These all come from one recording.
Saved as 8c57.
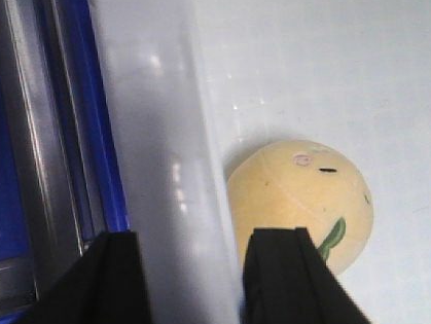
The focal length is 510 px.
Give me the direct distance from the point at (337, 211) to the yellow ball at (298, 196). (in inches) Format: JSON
{"value_in": 0.8}

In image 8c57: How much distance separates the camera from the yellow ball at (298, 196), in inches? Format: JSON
{"value_in": 9.7}

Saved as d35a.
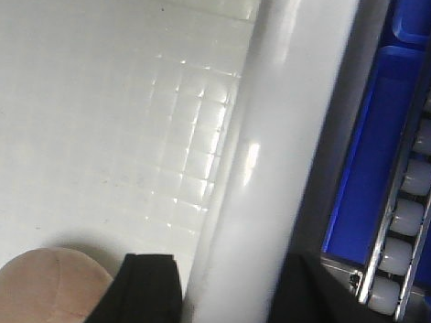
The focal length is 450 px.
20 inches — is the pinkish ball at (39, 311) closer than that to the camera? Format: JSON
{"value": true}

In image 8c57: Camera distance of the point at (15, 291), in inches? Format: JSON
{"value_in": 15.6}

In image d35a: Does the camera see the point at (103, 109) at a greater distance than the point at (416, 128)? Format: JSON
{"value": false}

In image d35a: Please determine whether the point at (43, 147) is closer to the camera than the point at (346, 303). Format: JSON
{"value": false}

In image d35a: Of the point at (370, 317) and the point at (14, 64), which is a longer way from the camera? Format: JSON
{"value": "point at (14, 64)"}

